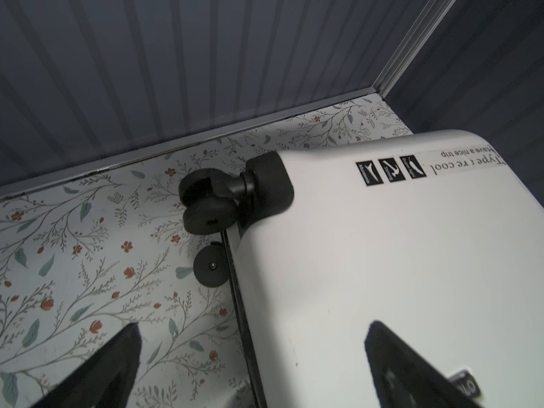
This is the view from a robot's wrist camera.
Query: How far left/right must the TCP travel to sit in line with the white shell located at x=403, y=264?
Result: right: 12.9 centimetres
Query: How far must the jaws travel forward to reach the level of the white shell located at x=403, y=264?
Result: approx. 8.8 centimetres
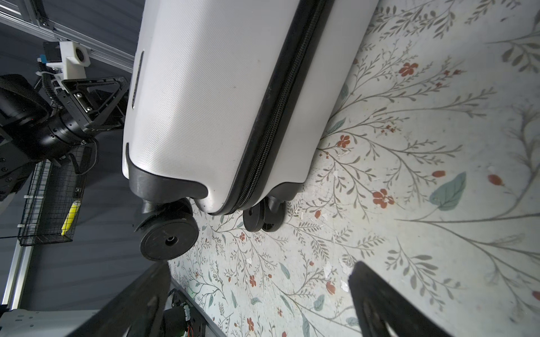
Query: How far left/right must the TCP travel to sit in line with the zipper located at x=278, y=115?
Result: right: 1.8 centimetres
Query: How far must the jaws travel forward to reach the level of the zipper located at x=278, y=115?
Result: approx. 11.3 centimetres
